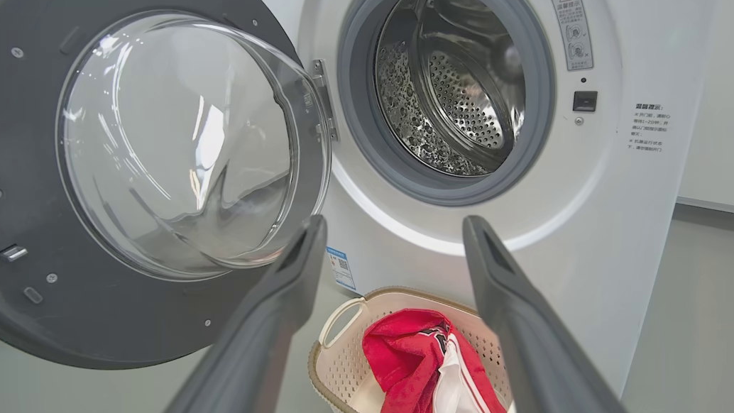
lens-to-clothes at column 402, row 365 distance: 55.5 cm
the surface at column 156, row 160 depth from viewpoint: 35.0 cm
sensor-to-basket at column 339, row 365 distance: 57.2 cm
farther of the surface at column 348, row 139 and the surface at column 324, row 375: The surface at column 348, row 139
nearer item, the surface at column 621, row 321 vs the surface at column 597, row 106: The surface at column 597, row 106
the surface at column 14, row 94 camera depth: 25.9 cm
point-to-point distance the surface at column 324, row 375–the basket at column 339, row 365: 4.7 cm
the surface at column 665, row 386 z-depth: 52.1 cm
